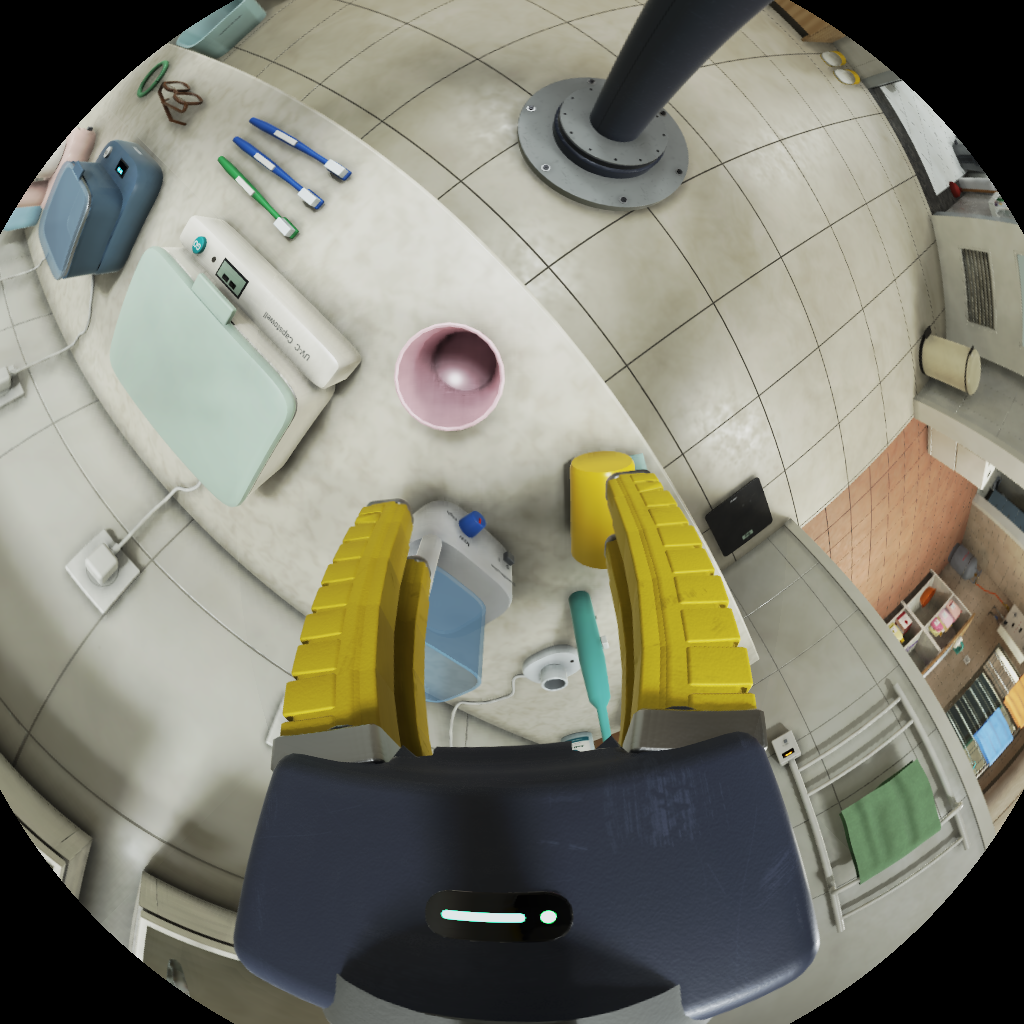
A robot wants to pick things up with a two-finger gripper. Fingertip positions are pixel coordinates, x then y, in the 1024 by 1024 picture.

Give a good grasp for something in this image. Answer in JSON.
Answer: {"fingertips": [[278, 240], [300, 215]]}

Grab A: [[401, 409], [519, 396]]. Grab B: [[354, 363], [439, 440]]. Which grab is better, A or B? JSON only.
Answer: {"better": "A", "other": "slips"}

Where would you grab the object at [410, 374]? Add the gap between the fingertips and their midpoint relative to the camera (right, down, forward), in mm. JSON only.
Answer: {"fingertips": [[411, 328], [497, 414]], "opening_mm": 90, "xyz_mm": [-40, -100, 234]}

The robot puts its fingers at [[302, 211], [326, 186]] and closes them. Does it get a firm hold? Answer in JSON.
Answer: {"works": true}

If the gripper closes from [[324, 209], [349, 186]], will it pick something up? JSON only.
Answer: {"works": false, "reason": "slips"}

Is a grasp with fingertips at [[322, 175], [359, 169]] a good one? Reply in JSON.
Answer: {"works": true}

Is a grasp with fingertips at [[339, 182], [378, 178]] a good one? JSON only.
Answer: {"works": false, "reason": "slips"}

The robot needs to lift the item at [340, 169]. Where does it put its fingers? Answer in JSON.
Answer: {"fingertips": [[329, 186], [351, 159]]}

